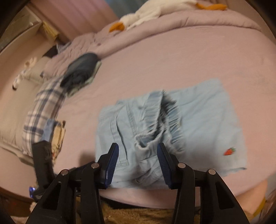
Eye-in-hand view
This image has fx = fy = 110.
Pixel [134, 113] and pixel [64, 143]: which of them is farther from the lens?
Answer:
pixel [64, 143]
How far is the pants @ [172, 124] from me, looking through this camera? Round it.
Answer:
approx. 15 cm
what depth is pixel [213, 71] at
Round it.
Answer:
approx. 19 cm
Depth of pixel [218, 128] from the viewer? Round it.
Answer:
approx. 14 cm
